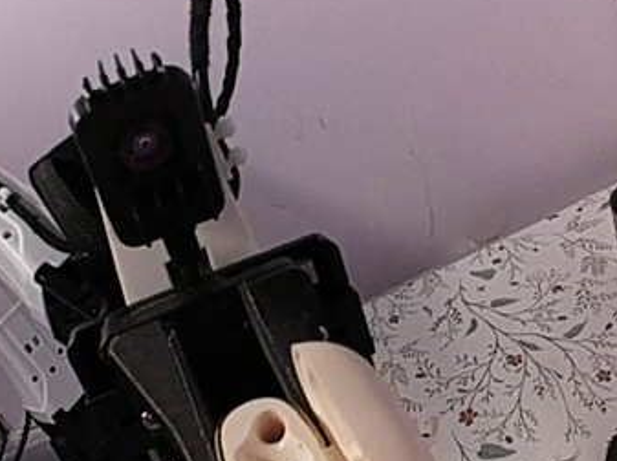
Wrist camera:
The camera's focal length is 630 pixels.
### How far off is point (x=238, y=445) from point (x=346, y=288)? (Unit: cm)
Best guess: 10.0 cm.

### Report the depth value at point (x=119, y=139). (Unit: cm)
Estimated at 16.6 cm.

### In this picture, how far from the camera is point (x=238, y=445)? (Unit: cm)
13.4 cm, roughly.

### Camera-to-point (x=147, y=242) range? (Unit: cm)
The camera is 18.7 cm from point (x=147, y=242).

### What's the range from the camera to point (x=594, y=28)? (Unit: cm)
Roughly 71.3 cm from the viewpoint.

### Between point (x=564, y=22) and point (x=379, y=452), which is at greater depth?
Point (x=564, y=22) is further away.

